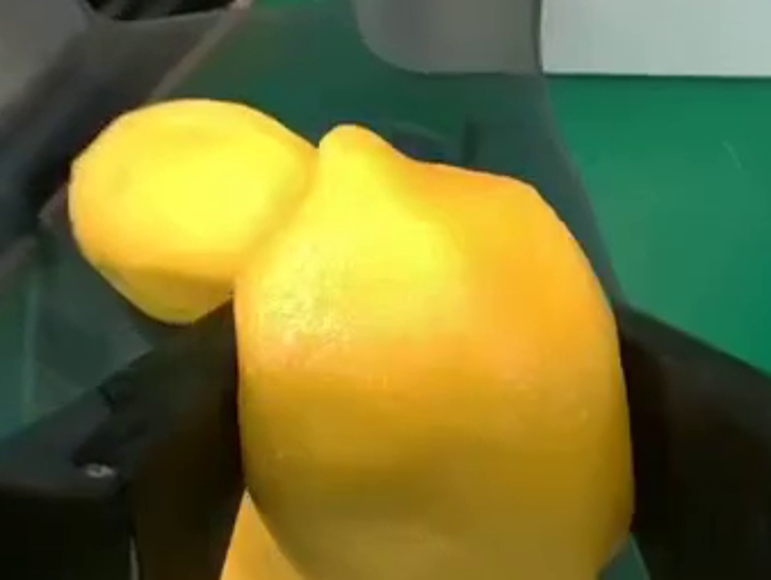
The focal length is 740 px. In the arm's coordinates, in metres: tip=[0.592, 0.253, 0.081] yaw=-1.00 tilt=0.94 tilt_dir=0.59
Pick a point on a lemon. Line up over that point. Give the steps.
Lemon: at (423, 380)
Going straight down, the gripper lands at: (430, 330)
Gap right in the picture ≈ -0.002 m
Gap up in the picture ≈ -0.016 m
Picture right, in the arm's axes = (cos(yaw), sin(yaw)) = (cos(-1.00), sin(-1.00)) = (0.540, -0.841)
Picture up, in the arm's axes = (-sin(yaw), cos(yaw)) = (0.841, 0.540)
Move = gap right · picture right + gap up · picture up = -0.002 · (0.540, -0.841) + (-0.016) · (0.841, 0.540) = (-0.015, -0.007) m
Goal = tip + move = (0.592, 0.253) + (-0.015, -0.007) = (0.577, 0.246) m
Distance to move = √((-0.015)² + (-0.007)²) = 0.017 m
Lined up already (within 0.02 m)? 0.017 < 0.02, so yes
